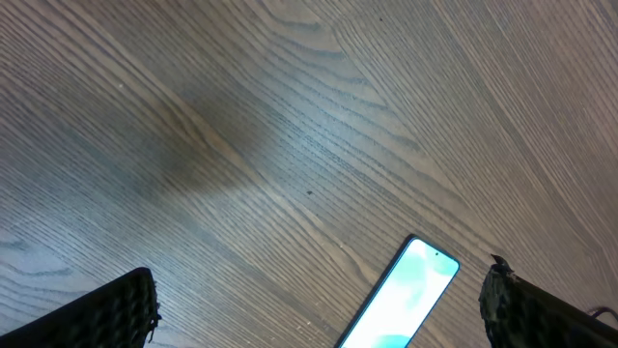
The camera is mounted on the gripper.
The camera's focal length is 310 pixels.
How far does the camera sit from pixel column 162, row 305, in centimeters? 27.8 centimeters
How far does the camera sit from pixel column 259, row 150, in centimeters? 26.9 centimeters
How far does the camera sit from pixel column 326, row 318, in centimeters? 32.5 centimeters
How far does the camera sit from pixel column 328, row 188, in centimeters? 29.3 centimeters
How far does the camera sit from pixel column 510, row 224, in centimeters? 36.1 centimeters
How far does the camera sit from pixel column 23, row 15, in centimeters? 21.0 centimeters
